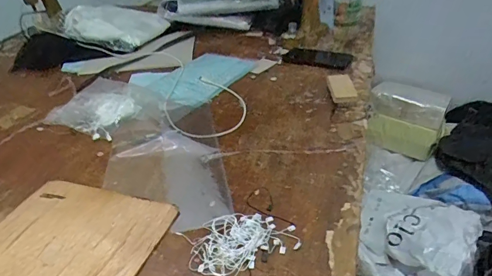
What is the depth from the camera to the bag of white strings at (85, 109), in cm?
81.4
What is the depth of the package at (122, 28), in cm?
119.1
